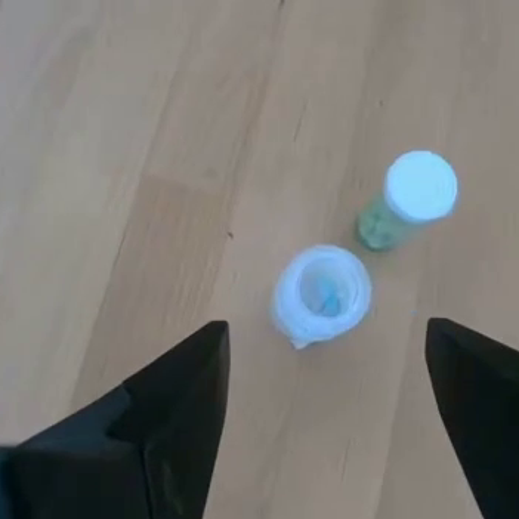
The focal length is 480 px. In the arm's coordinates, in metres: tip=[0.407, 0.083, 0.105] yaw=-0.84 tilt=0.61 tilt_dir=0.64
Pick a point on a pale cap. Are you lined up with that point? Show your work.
Pale cap: pixel (407, 203)
Where the gripper would land, going straight down: (299, 365)
Error right in the picture: about 0.034 m
Error up in the picture: about 0.054 m
Picture right, in the arm's axes = (cos(yaw), sin(yaw)) = (cos(-0.84), sin(-0.84)) = (0.667, -0.745)
Picture up, in the arm's axes = (-sin(yaw), cos(yaw)) = (0.745, 0.667)
Move = error right * picture right + error up * picture up = 0.034 * (0.667, -0.745) + 0.054 * (0.745, 0.667) = (0.063, 0.011) m
Target = tip + move = (0.407, 0.083) + (0.063, 0.011) = (0.470, 0.094) m
Distance to move = sqrt(0.063^2 + 0.011^2) = 0.064 m
Lined up (within 0.02 m)? 0.064 >= 0.02, so no
